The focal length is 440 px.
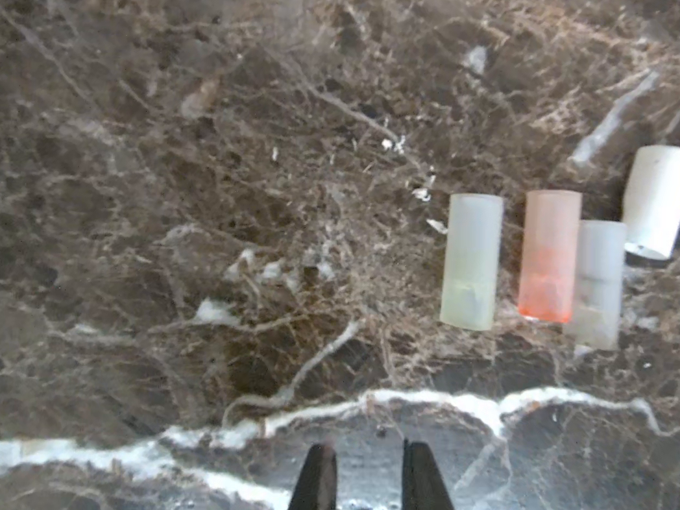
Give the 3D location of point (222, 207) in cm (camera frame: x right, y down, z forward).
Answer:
(-3.2, -1.3, 12.4)

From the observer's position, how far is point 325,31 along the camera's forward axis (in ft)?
0.41

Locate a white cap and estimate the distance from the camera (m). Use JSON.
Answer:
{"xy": [655, 200], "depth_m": 0.128}

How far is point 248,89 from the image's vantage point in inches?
4.82

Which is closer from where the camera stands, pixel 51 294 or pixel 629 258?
pixel 51 294

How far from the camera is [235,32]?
0.397 ft

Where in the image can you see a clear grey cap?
[595, 283]

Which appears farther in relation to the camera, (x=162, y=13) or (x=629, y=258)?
(x=629, y=258)

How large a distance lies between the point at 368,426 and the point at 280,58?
10.4 cm

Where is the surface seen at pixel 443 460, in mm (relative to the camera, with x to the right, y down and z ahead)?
(32, 58, 136)

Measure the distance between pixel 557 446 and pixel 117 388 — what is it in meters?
0.13

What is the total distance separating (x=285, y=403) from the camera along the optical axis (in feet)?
0.42

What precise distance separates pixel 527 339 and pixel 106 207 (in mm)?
129

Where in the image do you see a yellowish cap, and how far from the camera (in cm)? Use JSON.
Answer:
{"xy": [470, 262], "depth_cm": 12.3}

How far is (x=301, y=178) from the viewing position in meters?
0.13

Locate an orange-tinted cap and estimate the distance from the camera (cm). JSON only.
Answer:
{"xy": [548, 209], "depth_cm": 12.6}

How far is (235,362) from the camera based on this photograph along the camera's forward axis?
127mm

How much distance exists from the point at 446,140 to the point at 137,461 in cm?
12.2

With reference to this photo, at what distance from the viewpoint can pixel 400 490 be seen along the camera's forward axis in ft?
0.44

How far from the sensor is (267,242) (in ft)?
0.41
